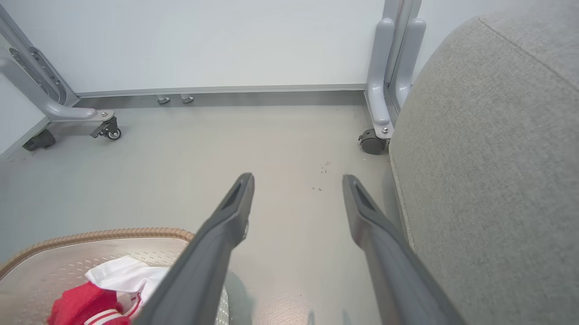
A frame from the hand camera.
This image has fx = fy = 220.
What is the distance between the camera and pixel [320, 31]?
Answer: about 0.517 m
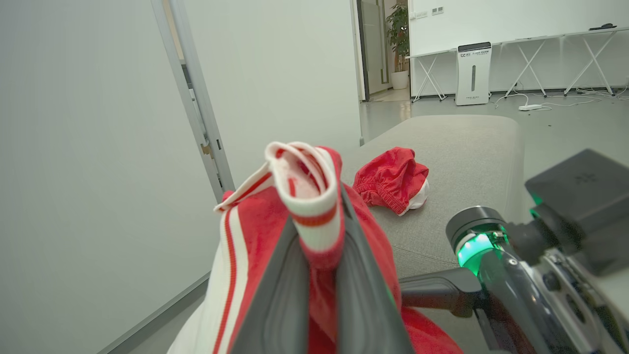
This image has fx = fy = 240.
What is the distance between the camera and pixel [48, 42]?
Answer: about 0.471 m
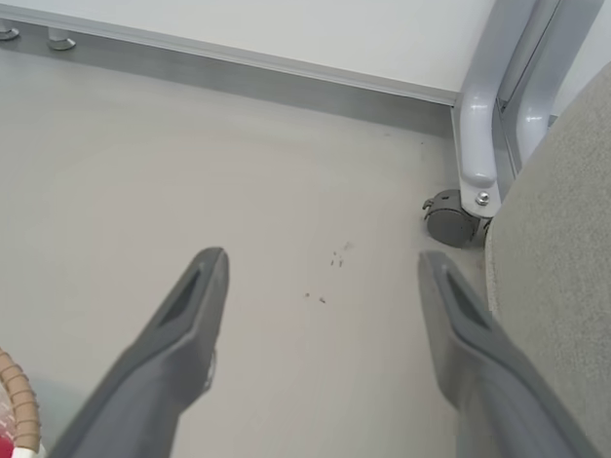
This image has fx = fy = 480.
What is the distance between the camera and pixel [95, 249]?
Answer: about 0.469 m
